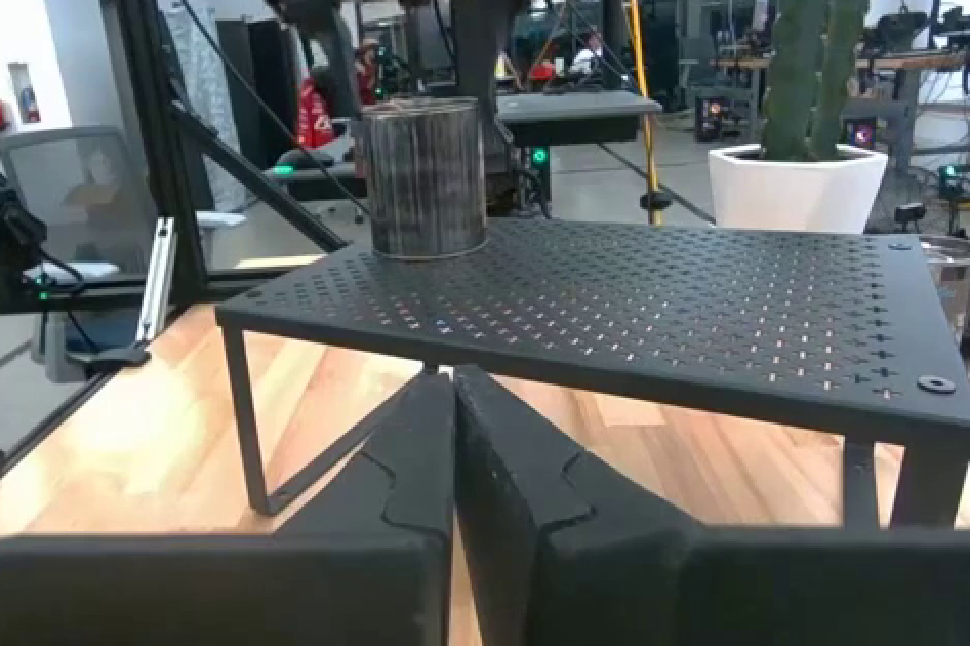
Could you work out how far sideways the hand must move to line up with the black perforated tray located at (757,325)? Reply in plain English.
Approximately 13.9 cm right.

How much further along its pointing direction must the tool tip go to reach the level of the black perforated tray? Reply in plain English.
Roughly 15.2 cm.

